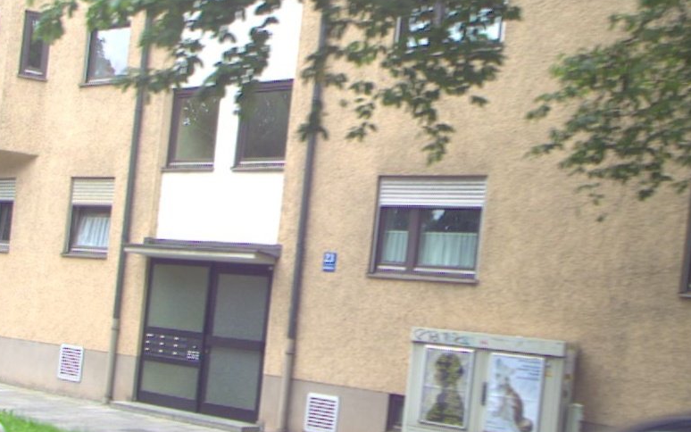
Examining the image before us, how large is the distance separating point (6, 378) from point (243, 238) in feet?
18.3

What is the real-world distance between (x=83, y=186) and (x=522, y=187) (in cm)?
785

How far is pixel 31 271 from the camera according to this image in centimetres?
1538

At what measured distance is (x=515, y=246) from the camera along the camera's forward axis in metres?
10.6

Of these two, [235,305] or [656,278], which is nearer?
[656,278]

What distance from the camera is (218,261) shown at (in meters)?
13.2

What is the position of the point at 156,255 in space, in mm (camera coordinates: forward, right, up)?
(13828, -2940, -607)

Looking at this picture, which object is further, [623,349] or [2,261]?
[2,261]

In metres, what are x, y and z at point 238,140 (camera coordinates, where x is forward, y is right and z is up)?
(13.49, -1.60, 1.05)

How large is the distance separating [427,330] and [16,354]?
840 centimetres

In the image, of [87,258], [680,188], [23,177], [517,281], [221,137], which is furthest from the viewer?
[23,177]

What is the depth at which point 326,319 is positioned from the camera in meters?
11.9

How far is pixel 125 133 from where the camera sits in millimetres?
14605

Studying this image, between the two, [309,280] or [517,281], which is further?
[309,280]

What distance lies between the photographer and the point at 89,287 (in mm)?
14510

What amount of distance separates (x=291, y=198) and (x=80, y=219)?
184 inches

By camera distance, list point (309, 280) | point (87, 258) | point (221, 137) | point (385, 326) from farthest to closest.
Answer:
1. point (87, 258)
2. point (221, 137)
3. point (309, 280)
4. point (385, 326)

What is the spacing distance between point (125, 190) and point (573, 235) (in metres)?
7.49

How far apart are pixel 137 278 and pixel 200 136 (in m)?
2.55

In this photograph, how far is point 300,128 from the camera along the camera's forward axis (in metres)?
6.36

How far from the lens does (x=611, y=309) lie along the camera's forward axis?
9.88m

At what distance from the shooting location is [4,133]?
613 inches

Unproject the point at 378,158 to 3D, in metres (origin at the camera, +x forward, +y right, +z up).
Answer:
(11.88, 0.43, 0.70)
